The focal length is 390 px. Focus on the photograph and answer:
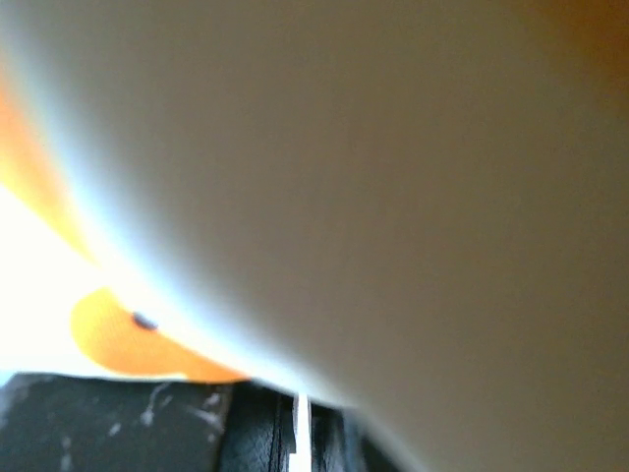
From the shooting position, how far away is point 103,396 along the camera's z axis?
32mm

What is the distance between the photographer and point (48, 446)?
2.9cm

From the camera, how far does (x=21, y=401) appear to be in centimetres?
3.2

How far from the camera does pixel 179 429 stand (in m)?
0.031

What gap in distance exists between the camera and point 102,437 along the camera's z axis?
3.0cm

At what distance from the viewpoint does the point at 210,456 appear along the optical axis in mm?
31
